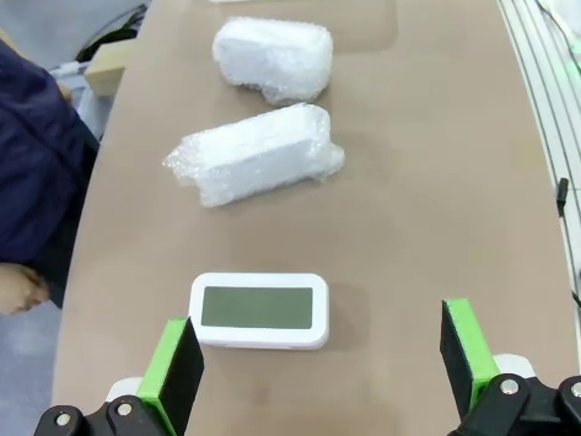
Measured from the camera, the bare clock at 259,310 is 42 centimetres away.
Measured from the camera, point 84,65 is 175 centimetres away.
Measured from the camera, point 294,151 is 47 centimetres away.
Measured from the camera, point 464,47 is 58 centimetres away.
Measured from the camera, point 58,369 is 47 centimetres away.
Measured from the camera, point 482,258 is 46 centimetres away.
